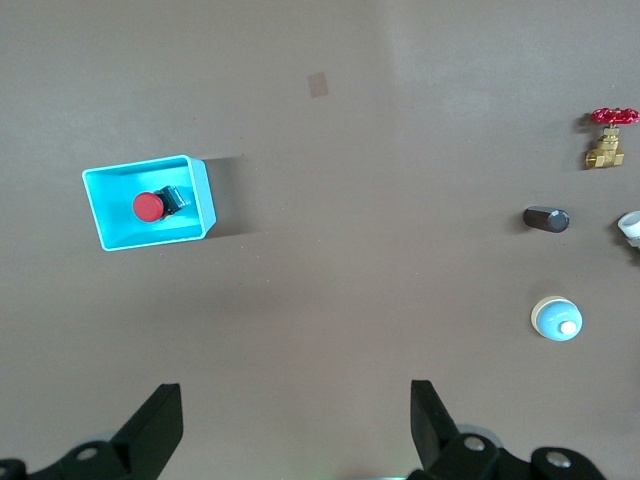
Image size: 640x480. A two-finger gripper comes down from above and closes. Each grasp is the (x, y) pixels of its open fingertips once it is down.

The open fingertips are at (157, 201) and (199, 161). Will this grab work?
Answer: No

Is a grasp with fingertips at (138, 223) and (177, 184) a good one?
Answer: Yes

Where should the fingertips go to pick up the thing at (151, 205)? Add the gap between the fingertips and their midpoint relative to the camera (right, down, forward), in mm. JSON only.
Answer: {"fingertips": [[150, 182], [166, 226]], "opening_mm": 62, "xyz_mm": [-221, -53, 518]}

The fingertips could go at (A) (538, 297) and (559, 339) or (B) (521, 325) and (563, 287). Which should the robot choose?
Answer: A

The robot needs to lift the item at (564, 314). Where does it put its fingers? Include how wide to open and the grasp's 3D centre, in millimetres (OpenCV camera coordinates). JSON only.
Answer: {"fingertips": [[533, 335], [573, 295]], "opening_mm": 81, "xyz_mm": [339, 105, 566]}

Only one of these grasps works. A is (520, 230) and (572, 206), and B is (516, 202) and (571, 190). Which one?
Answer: A

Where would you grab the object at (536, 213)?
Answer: [[537, 236], [554, 199]]

